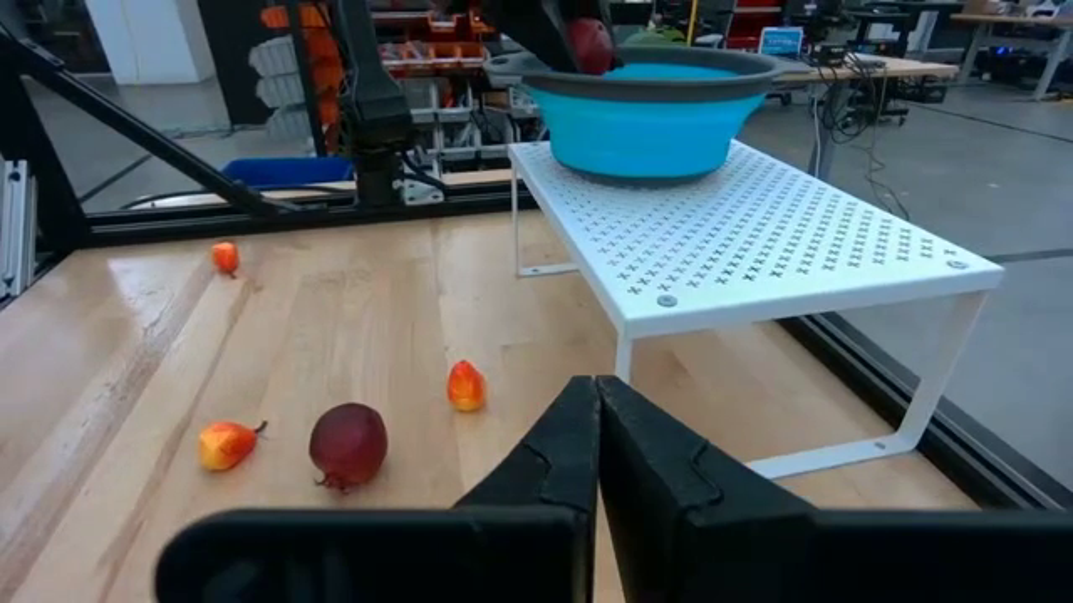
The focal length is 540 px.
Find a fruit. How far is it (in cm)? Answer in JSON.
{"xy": [347, 441], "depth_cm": 32.7}
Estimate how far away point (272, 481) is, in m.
0.34
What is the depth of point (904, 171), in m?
3.60
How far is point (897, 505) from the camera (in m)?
0.32
